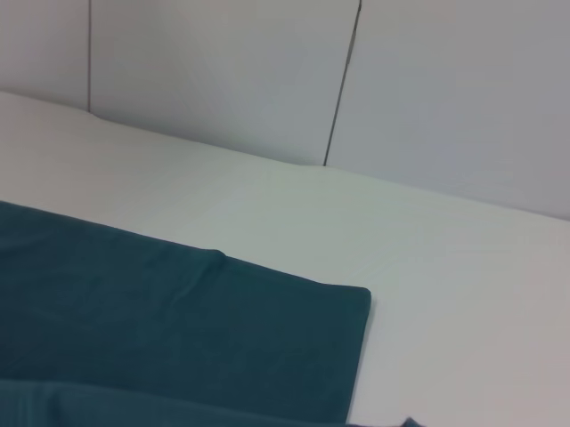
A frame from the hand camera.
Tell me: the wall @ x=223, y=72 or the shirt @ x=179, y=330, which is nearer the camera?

It's the shirt.

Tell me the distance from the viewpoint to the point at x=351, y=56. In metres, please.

Looks like 0.745 metres.

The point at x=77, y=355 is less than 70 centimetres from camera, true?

yes

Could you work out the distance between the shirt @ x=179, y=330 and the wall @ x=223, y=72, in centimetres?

46.0 centimetres or so.

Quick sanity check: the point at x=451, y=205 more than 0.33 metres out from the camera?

yes

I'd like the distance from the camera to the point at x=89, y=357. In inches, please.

It's about 15.9 inches away.

